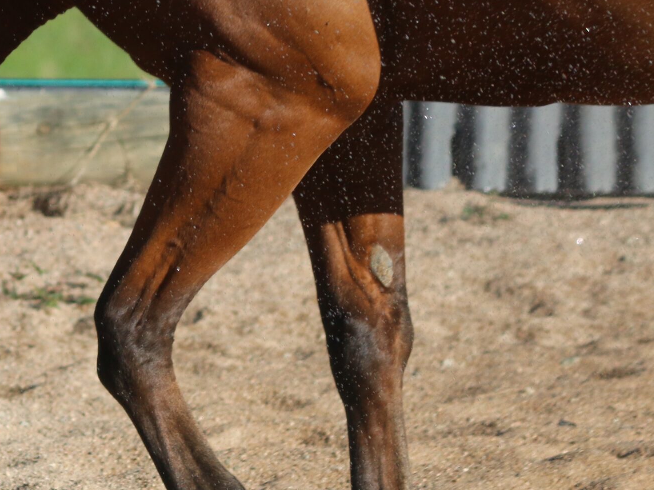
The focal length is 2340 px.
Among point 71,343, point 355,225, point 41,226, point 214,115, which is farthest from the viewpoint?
point 41,226

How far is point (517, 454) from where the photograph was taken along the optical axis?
6676 mm

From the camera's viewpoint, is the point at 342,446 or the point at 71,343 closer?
the point at 342,446

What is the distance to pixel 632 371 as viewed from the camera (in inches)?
320

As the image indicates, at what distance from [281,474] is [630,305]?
3.28m

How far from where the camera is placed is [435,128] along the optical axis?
12901mm

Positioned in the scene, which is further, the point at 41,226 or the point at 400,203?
the point at 41,226

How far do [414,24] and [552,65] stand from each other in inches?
10.9

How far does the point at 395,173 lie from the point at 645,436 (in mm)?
1981

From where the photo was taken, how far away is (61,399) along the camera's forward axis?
789cm

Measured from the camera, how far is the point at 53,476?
261 inches

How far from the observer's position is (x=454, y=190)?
42.3 feet

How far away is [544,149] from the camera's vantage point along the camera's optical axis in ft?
42.0

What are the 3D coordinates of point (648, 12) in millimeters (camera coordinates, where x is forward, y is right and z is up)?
(3972, 539, 390)

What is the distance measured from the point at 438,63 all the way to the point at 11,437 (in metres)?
3.28

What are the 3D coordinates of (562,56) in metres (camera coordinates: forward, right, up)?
(4.19, 0.42, 0.34)

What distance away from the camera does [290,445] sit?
23.3 feet

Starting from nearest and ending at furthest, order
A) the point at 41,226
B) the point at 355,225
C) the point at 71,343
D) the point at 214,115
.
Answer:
the point at 214,115
the point at 355,225
the point at 71,343
the point at 41,226

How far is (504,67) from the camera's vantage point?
170 inches

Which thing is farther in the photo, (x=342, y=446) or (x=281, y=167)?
(x=342, y=446)

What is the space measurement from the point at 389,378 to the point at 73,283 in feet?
16.1

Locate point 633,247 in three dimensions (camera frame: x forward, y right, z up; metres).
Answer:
(10.87, 1.41, -0.01)

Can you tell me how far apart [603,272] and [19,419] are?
3.61m
